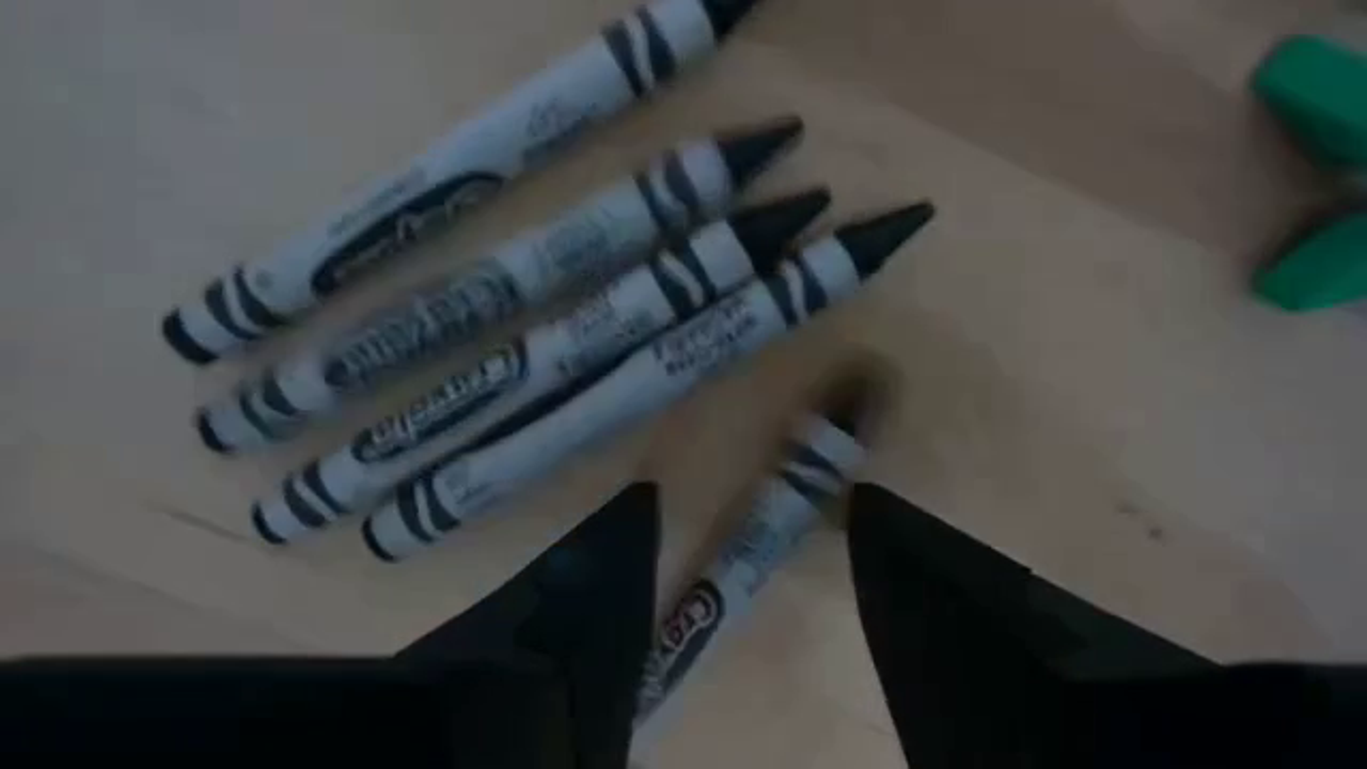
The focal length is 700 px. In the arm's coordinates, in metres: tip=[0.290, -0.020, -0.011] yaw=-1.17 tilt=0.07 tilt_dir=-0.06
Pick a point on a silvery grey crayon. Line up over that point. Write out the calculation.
Silvery grey crayon: at (671, 33)
Spot straight below the gripper: (758, 505)
Gap right in the picture ≈ -0.014 m
Gap up in the picture ≈ 0.065 m
Picture right, in the arm's axes = (cos(yaw), sin(yaw)) = (cos(-1.17), sin(-1.17)) = (0.390, -0.921)
Picture up, in the arm's axes = (-sin(yaw), cos(yaw)) = (0.921, 0.390)
Move = gap right × picture right + gap up × picture up = -0.014 × (0.390, -0.921) + 0.065 × (0.921, 0.390) = (0.054, 0.038) m
Goal = tip + move = (0.290, -0.020) + (0.054, 0.038) = (0.344, 0.018) m
Length of the move = √(0.054² + 0.038²) = 0.066 m
Already lined up (within 0.02 m)? 0.066 ≥ 0.02, so no
